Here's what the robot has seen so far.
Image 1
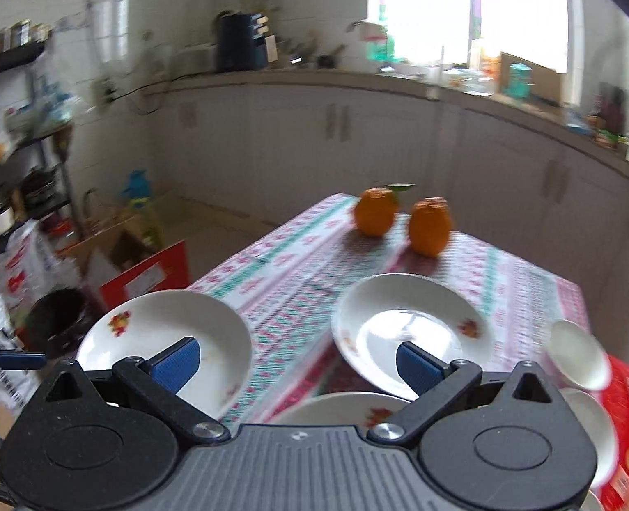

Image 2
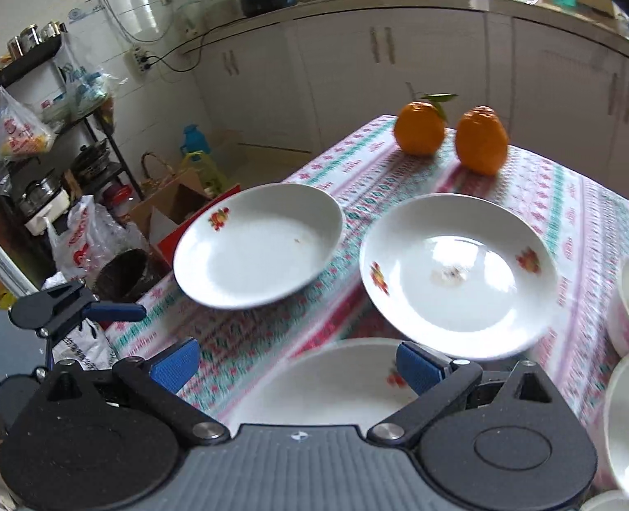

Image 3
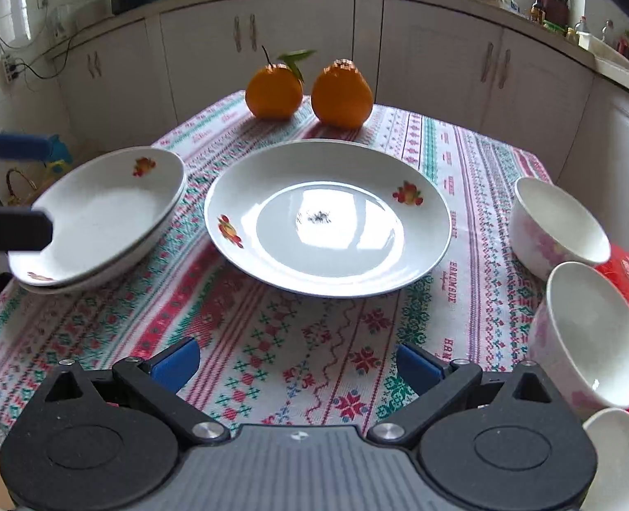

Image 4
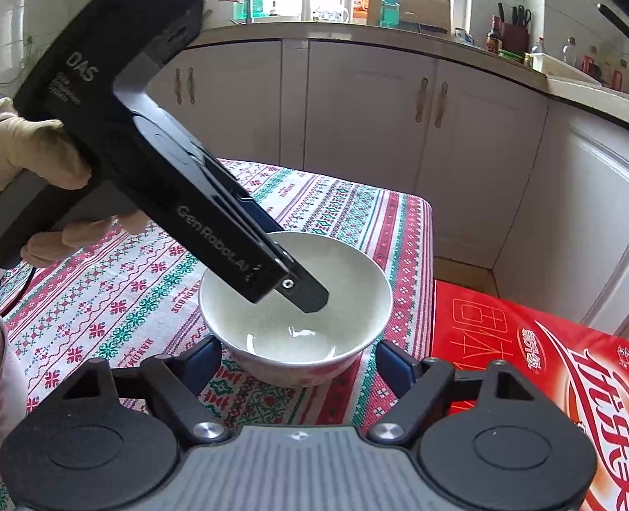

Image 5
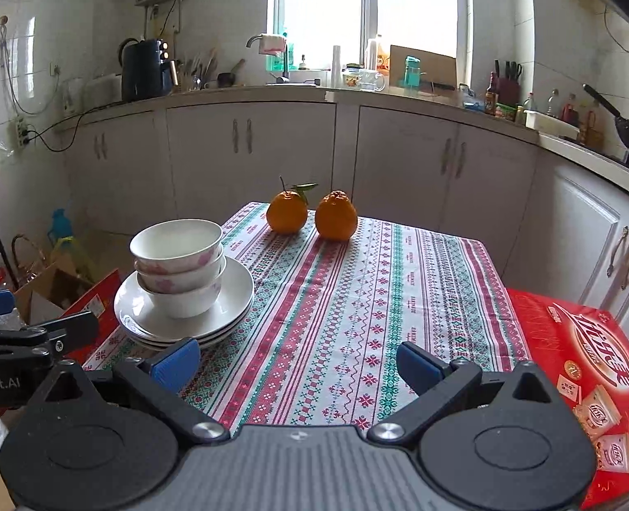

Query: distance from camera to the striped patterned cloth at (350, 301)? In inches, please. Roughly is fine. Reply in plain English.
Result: 17 in, roughly.
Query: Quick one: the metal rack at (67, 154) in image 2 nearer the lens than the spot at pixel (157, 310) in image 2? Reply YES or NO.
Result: NO.
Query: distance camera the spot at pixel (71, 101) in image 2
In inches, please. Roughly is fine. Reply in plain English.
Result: Around 33 in.
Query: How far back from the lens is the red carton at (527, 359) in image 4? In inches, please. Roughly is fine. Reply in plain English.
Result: That's 8 in.
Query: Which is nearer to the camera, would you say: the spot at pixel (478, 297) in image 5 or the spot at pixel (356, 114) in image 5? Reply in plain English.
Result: That would be the spot at pixel (478, 297) in image 5.
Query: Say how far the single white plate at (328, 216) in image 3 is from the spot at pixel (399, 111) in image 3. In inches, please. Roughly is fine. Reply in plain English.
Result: They're about 12 in apart.
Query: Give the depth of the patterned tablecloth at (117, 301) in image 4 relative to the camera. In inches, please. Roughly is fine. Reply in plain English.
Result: The camera is 9 in from the patterned tablecloth at (117, 301) in image 4.
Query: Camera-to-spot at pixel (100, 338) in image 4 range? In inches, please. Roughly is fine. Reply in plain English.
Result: About 7 in.
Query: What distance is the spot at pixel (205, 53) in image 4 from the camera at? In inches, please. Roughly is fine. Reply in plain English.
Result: Around 33 in.
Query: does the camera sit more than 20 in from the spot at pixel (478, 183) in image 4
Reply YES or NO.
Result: YES.
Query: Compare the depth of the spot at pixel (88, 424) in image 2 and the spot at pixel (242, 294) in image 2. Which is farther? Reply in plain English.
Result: The more distant is the spot at pixel (242, 294) in image 2.
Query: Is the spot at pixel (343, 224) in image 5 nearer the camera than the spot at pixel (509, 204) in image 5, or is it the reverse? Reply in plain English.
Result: The spot at pixel (343, 224) in image 5 is closer.
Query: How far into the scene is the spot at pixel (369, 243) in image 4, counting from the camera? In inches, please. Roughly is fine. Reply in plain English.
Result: Roughly 12 in from the viewpoint.
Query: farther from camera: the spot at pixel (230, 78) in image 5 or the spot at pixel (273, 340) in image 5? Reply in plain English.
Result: The spot at pixel (230, 78) in image 5, by depth.
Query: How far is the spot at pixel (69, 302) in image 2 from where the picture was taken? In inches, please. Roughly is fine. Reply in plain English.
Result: Around 8 in.
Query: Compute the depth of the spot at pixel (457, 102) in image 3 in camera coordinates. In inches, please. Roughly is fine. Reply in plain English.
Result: It's roughly 34 in from the lens.
